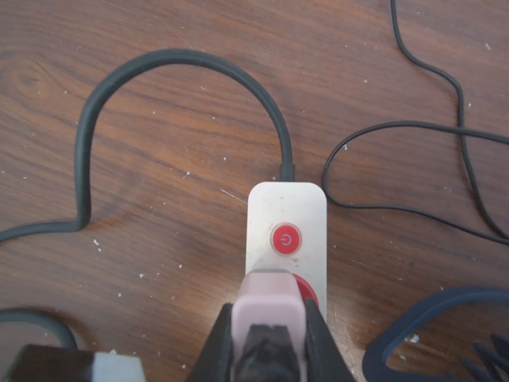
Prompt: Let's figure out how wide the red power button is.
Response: 1.3 cm.

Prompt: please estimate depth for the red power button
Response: 10.0 cm.

